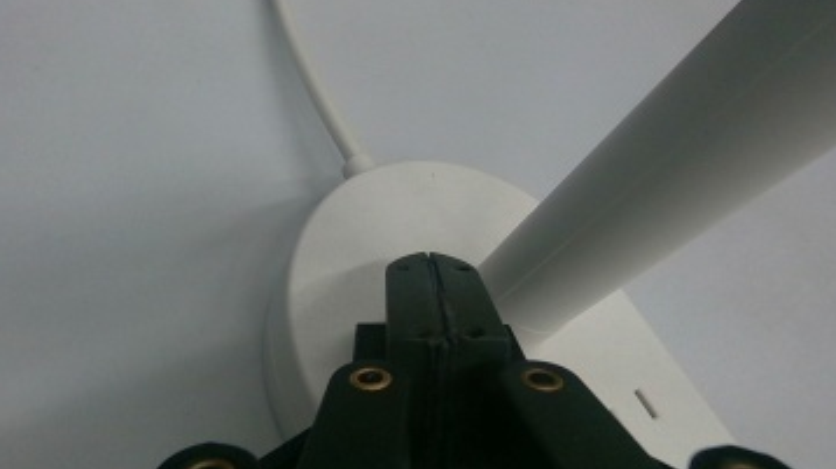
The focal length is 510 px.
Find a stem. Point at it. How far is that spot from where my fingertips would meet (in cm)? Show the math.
Where the fingertips would meet: pixel (426, 295), depth ≈ 11.2 cm
Stem: pixel (678, 150), depth ≈ 6.9 cm
Ahead = object depth − fingertip depth = 6.9 − 11.2 = -4.3 cm
Right of the fingertips ≈ 3.1 cm
Down from the fingertips ≈ -2.3 cm
Straight-line distance = √(ahead² + right² + down²) = √((-4.3)² + 3.1² + (-2.3)²) = 5.8 cm
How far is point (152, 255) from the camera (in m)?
0.132
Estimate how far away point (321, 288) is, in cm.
11.1
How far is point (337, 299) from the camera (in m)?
0.110
